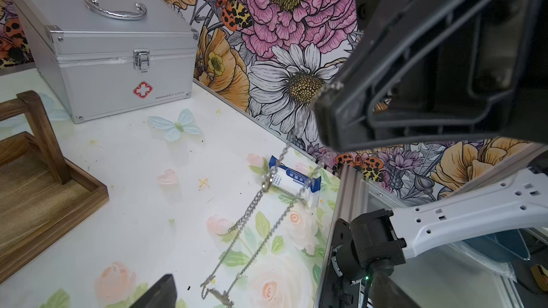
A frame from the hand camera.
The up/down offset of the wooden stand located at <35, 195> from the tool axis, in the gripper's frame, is 3.7in down.
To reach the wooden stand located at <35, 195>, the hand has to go left.
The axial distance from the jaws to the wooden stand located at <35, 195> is 7.9in.
